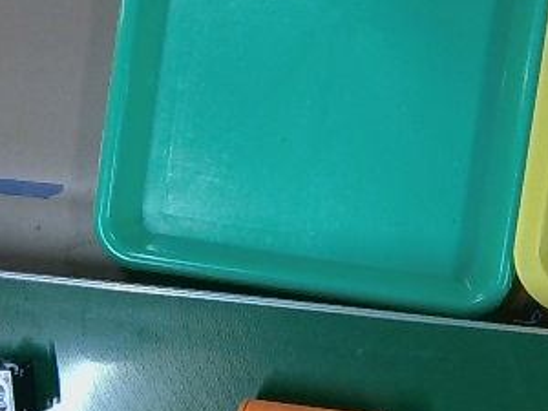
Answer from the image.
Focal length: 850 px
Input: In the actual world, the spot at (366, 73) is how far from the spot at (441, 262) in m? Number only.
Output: 0.124
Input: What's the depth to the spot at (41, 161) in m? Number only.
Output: 0.558
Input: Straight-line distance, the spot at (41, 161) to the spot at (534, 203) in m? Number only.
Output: 0.309
